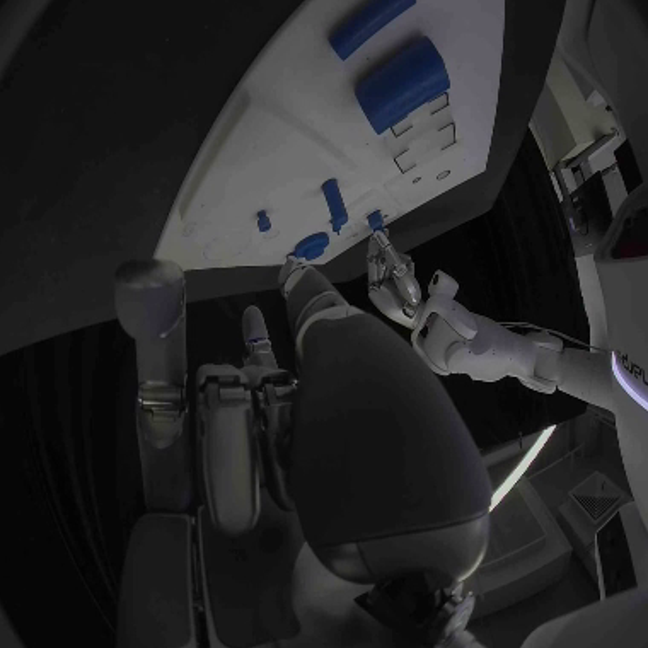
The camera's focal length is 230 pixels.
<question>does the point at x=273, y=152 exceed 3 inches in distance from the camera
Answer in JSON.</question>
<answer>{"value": true}</answer>
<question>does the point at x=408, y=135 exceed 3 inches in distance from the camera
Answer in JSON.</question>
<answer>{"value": true}</answer>
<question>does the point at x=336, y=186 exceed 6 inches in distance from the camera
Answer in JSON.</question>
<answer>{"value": true}</answer>
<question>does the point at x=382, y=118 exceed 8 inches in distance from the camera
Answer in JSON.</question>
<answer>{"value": false}</answer>
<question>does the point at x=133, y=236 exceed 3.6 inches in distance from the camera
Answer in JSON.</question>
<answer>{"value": true}</answer>
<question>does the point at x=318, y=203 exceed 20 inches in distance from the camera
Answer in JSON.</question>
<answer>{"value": false}</answer>
